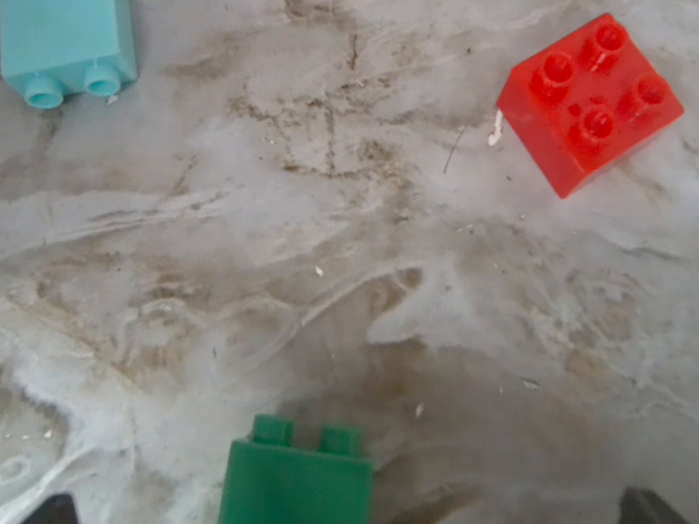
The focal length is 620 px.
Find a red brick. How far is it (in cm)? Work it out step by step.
Location: (589, 102)
Endpoints: (546, 48), (622, 156)
Size in pixels = sqrt((622 - 546)^2 + (156 - 48)^2) = 132 px
Actual size: about 3.1 cm
Distance from the camera = focal length * actual size / size in pixels = 620 * 3.1 / 132 = 14.6 cm
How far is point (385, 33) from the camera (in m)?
0.18
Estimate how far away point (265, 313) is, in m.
0.16
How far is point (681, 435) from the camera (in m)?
0.15
